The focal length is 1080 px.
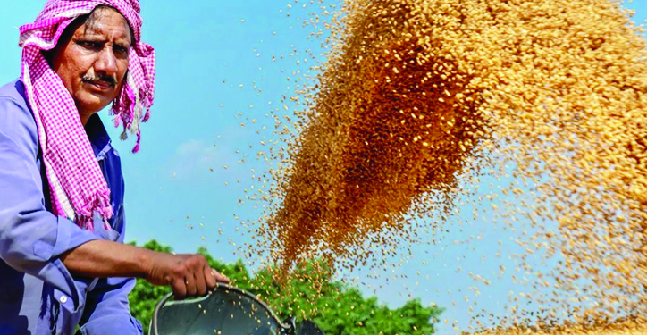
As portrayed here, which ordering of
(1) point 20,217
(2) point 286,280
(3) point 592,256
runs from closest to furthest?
(1) point 20,217 < (3) point 592,256 < (2) point 286,280

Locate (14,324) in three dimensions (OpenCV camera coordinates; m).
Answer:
(-0.93, 0.47, 3.20)

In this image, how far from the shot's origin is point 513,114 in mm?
4153

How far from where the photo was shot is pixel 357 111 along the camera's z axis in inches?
182

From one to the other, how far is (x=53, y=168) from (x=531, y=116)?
72.0 inches

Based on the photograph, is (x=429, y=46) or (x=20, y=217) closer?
(x=20, y=217)

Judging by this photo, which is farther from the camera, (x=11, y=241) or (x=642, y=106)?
(x=642, y=106)

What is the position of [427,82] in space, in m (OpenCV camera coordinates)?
(0.42, -0.34, 4.44)

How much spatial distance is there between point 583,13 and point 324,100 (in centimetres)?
114

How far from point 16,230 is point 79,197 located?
493 millimetres

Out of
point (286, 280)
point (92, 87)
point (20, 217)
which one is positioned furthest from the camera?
point (286, 280)

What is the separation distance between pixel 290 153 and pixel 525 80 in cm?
116

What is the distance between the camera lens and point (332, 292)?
480cm

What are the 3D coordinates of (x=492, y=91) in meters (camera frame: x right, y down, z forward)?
(0.64, -0.29, 4.18)

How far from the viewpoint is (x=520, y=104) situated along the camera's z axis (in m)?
4.13

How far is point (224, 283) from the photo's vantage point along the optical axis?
3238mm

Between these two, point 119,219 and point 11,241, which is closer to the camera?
point 11,241

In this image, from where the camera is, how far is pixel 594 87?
4244mm

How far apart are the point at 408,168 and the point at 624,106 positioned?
887 mm

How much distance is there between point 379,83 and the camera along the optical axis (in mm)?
4571

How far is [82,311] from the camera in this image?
3504 mm

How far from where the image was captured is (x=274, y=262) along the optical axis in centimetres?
481

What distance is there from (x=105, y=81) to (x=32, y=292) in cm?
71
